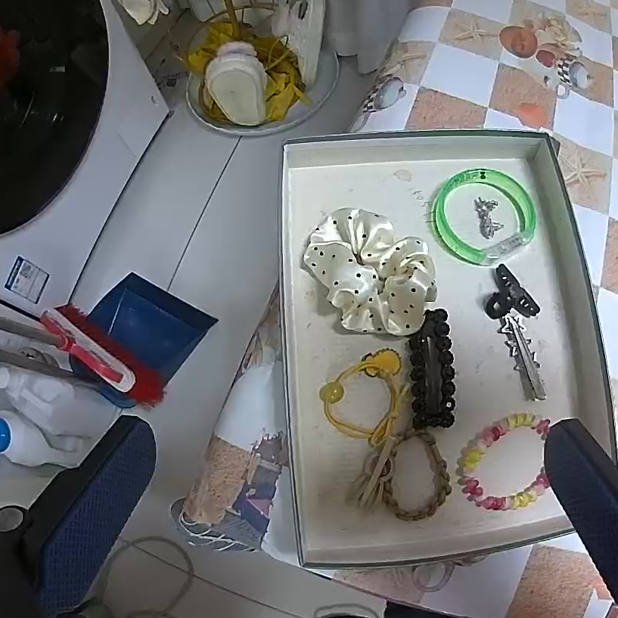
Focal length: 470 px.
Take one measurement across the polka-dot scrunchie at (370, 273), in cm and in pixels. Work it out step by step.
True size ≈ 7.4 cm
Opposite edges: (339, 322), (395, 231)
Size in the image = √((395 − 339)² + (322 − 231)²) = 107 px
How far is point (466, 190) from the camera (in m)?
0.352
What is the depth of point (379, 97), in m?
0.400
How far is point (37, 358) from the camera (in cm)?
63.9
